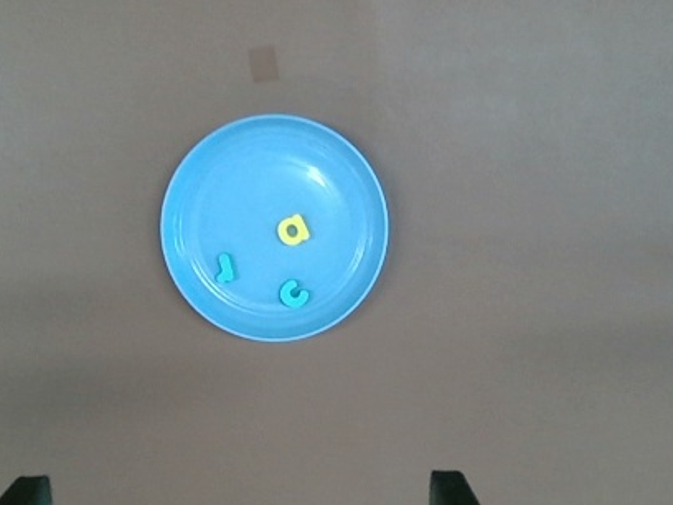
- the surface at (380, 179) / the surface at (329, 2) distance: 160 millimeters
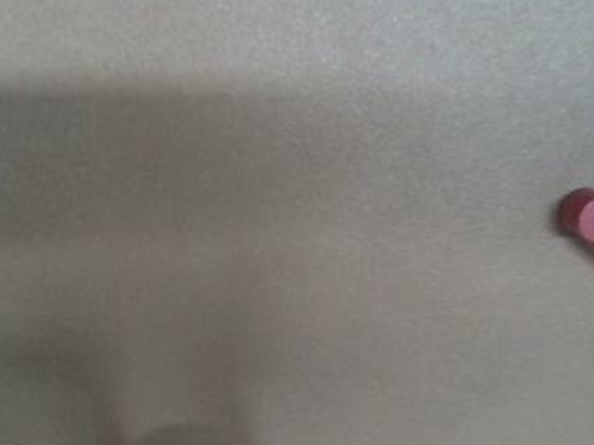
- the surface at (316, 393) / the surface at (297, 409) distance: 5 millimeters
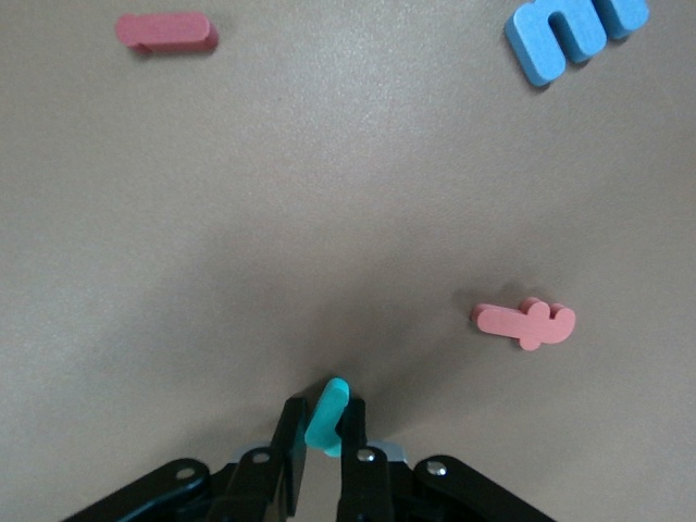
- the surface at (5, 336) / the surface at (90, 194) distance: 63 millimeters
